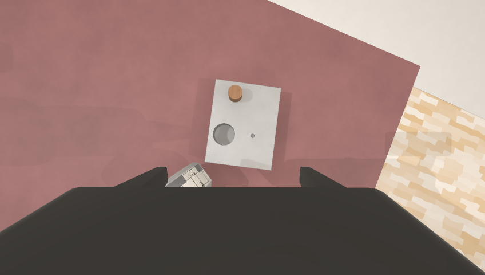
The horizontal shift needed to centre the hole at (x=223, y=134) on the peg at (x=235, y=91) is 5.1 cm.
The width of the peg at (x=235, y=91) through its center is 1.7 cm.
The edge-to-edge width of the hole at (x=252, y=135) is 0.5 cm.
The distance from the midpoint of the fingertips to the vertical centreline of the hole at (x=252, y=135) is 4.1 cm.
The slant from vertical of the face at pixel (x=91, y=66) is 90 degrees.
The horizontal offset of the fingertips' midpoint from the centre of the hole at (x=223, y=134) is 3.9 cm.
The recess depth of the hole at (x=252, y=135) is 0.4 cm.
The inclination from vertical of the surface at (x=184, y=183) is 52 degrees.
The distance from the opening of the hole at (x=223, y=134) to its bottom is 2.2 cm.
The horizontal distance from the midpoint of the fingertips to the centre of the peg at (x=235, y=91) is 8.5 cm.
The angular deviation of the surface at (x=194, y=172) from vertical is 26 degrees.
